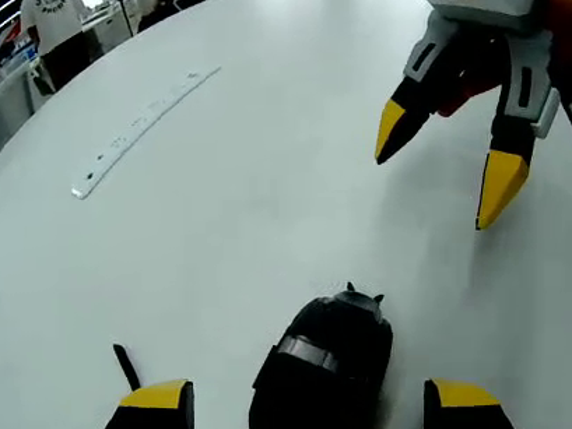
Checking pixel (x=520, y=215) against the tape measure at (x=319, y=377), the one with less depth is the tape measure at (x=319, y=377).
The actual distance between the tape measure at (x=319, y=377) and pixel (x=297, y=350) is close to 14 millimetres.
Between pixel (x=281, y=197) and pixel (x=127, y=282), the distance is 153 millimetres.
The camera's distance to pixel (x=127, y=282) is greater than its distance to pixel (x=297, y=350) by 121 millimetres.
In the comparison between pixel (x=435, y=336) and pixel (x=281, y=197), the closer to the camera is pixel (x=435, y=336).
Measured in 3D, the distance from pixel (x=520, y=215) to pixel (x=435, y=336) is 144 millimetres.
The estimated distance from pixel (x=396, y=25) to pixel (x=546, y=313) is 586 millimetres.
